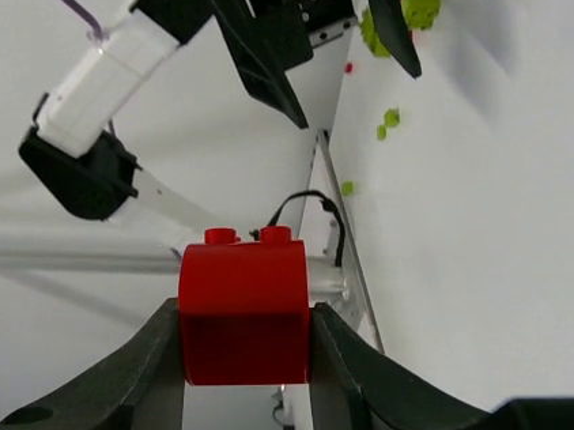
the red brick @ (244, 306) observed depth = 13.0 cm.
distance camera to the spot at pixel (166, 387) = 10.1 cm.
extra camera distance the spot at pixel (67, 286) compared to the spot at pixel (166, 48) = 75.6 cm.
